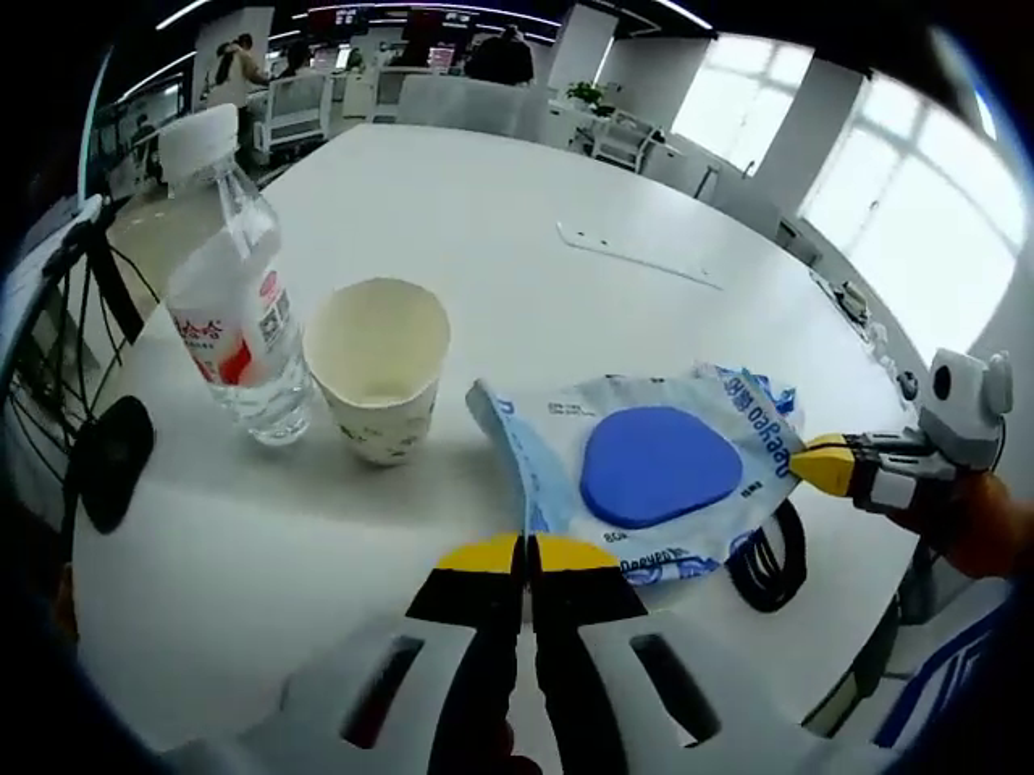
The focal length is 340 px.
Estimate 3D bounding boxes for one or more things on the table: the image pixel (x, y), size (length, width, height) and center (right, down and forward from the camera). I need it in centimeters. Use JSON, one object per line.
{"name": "paper cup", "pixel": [375, 349], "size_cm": [7.0, 6.4, 7.7], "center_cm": [-7.0, 0.1, 16.3]}

